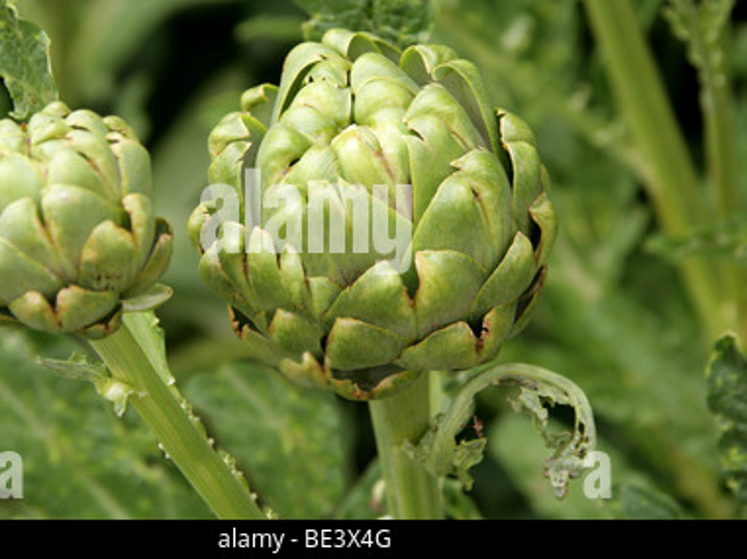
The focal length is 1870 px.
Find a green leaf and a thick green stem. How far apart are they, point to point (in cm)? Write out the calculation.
Green leaf: at (526, 403), depth ≈ 54.2 cm
Thick green stem: at (175, 426), depth ≈ 53.2 cm
Offset across the image ≈ 10.1 cm
Depth offset = 54.2 - 53.2 = 1.0 cm
Distance = sqrt(offset across the image^2 + depth offset^2) = sqrt(10.1^2 + 1.0^2) = 10.1 cm
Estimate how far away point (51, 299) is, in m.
0.498
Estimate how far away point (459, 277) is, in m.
0.502
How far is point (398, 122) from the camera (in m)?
0.515
